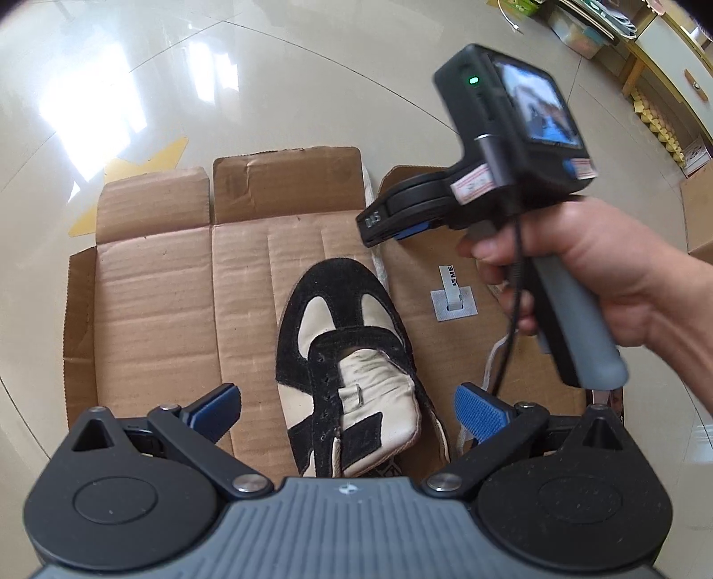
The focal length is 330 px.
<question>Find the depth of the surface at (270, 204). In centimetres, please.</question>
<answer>29.1 cm</answer>
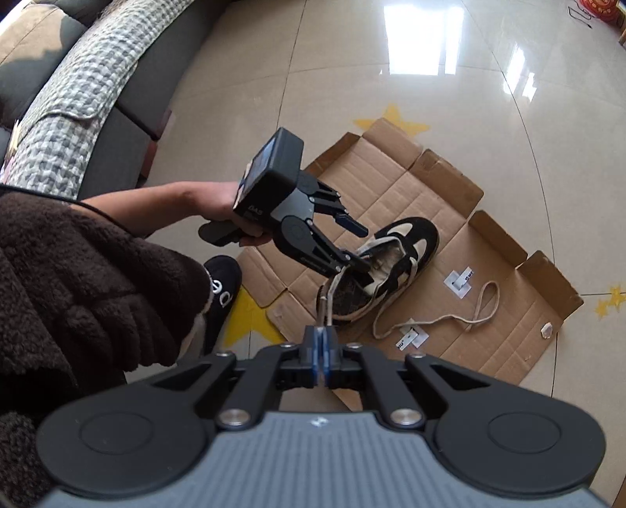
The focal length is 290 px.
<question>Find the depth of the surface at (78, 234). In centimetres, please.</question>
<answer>24.9 cm</answer>
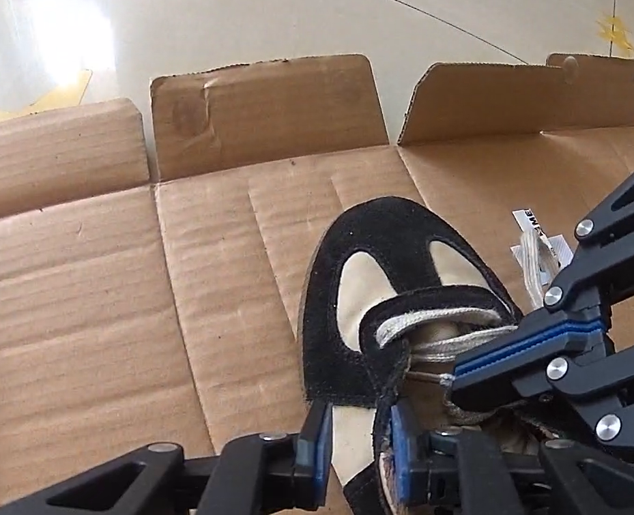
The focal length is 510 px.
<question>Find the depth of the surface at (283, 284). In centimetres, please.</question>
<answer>25.7 cm</answer>
